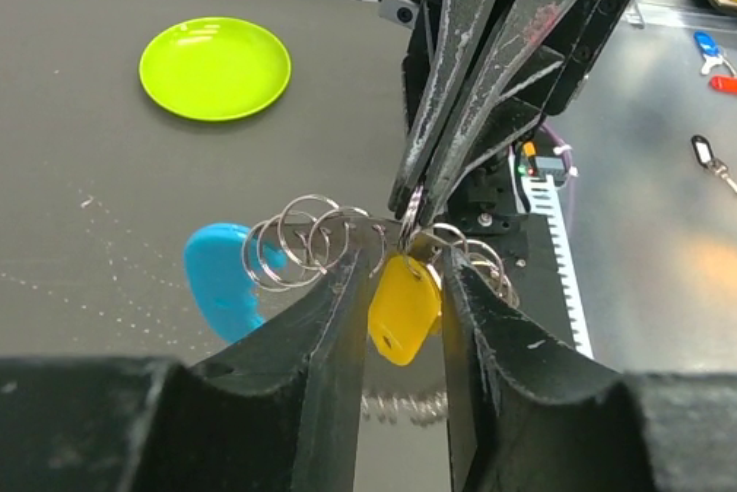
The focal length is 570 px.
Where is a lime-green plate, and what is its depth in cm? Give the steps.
Pixel: (207, 67)
Edges: (140, 69), (289, 69)
Span in the image = 289 - 140 = 149 px
Physical span ~ 15.0 cm
Depth = focal length * physical span / span in the image = 570 * 15.0 / 149 = 57.4 cm
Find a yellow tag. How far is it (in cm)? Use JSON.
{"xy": [406, 304], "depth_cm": 17.1}
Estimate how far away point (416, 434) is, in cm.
42.9
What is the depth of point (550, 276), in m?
0.520
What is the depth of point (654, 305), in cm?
52.2
